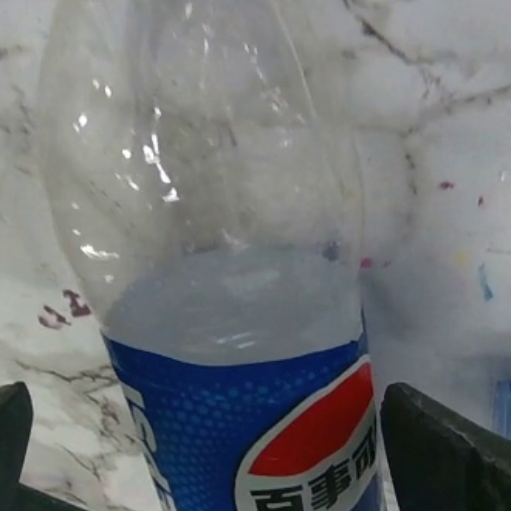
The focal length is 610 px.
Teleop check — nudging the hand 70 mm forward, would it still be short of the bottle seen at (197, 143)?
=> No.
